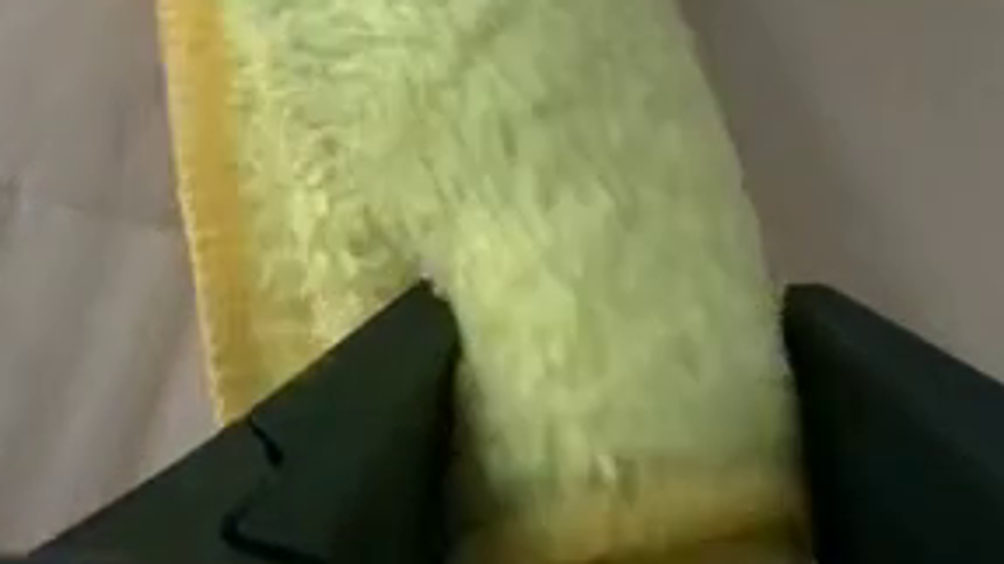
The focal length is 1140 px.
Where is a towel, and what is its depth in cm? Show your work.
Location: (442, 103)
Edge pixels: (173, 123), (685, 27)
Size in the image = √((685 − 173)² + (123 − 27)²) = 521 px
Real size ≈ 5.3 cm
Distance from the camera = focal length × real size ÷ size in the image = 1140 × 5.3 ÷ 521 = 11.6 cm
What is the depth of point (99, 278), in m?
0.112
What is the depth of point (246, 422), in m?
0.073
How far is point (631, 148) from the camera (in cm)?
10.3
